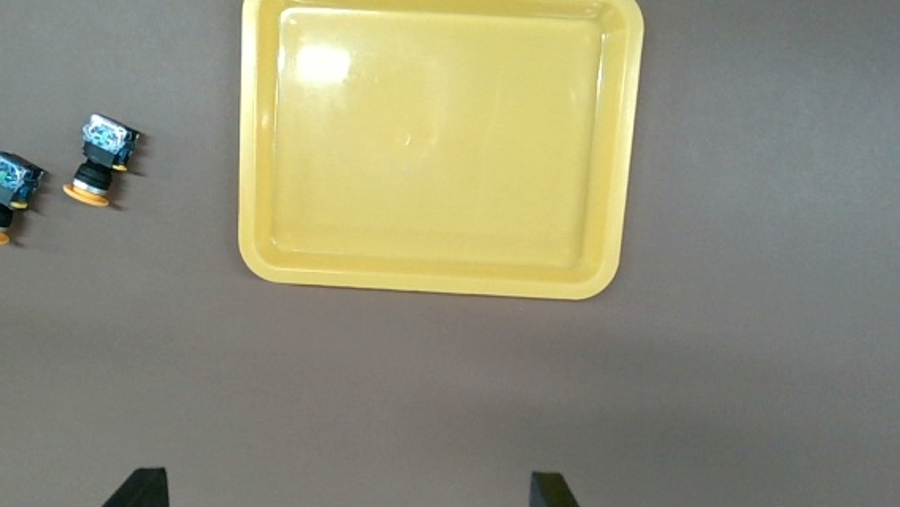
Query: Could you tell me how far to the left or right the yellow tray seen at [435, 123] is from the fingers in centimetres? Round it.
Result: Right by 5 cm
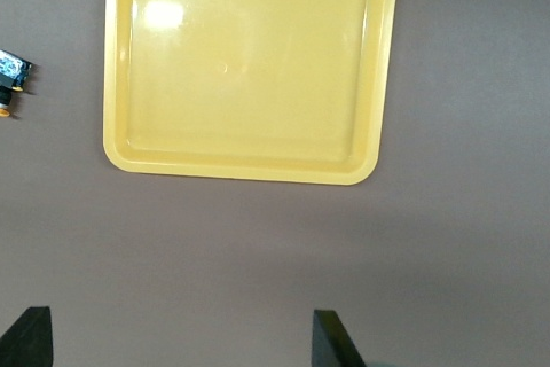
Query: Could you tell me how far to the left or right the yellow tray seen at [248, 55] is from the fingers in centimetres? Round it.
Result: Right by 5 cm
